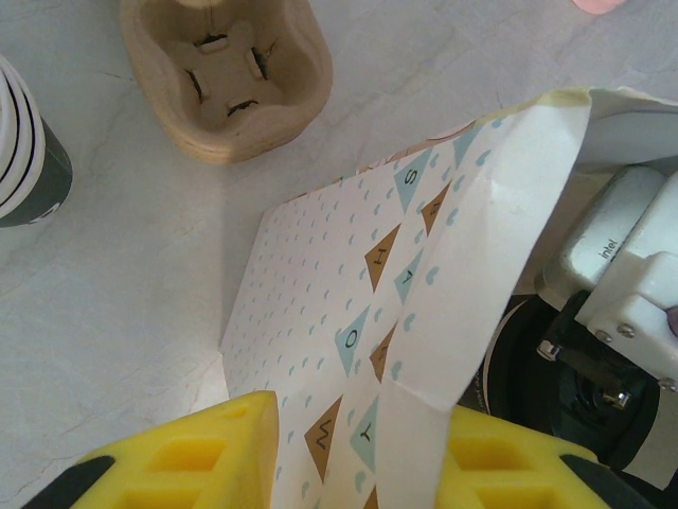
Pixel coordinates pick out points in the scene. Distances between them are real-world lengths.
Distance (the spot at (574, 490), the spot at (61, 469))	13 inches
the spot at (118, 66) or the spot at (173, 105) farther away	the spot at (118, 66)
depth offset the spot at (61, 469) relative to the spot at (155, 46)	2 inches
the spot at (574, 490) camera range	2 inches
